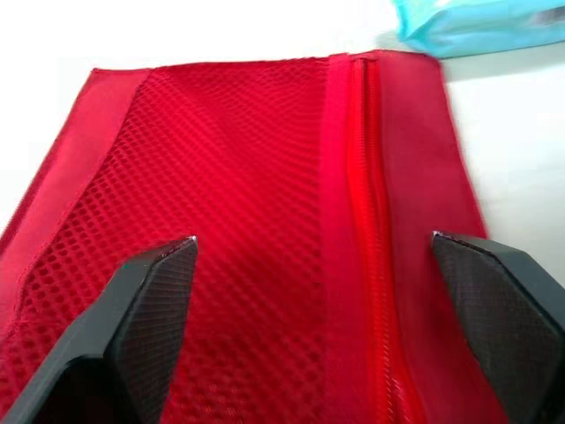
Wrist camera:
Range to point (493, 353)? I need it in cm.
7.3 centimetres.
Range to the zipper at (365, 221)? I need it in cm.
10.7 centimetres.
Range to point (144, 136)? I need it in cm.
15.2 centimetres.
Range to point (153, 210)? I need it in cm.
12.6 centimetres.
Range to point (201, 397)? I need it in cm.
8.9 centimetres.
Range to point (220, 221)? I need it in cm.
11.9 centimetres.
